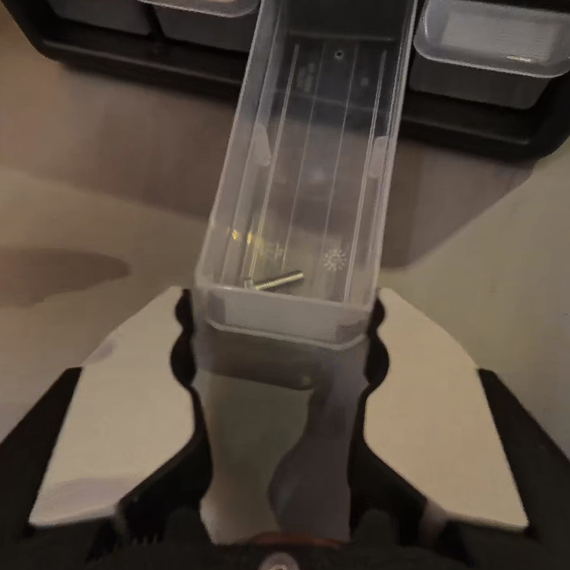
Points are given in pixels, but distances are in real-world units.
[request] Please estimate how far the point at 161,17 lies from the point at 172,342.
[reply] 6.6 inches
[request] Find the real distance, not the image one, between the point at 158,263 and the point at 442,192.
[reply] 5.4 inches
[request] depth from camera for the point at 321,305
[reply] 4.4 inches
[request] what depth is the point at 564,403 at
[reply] 5.6 inches
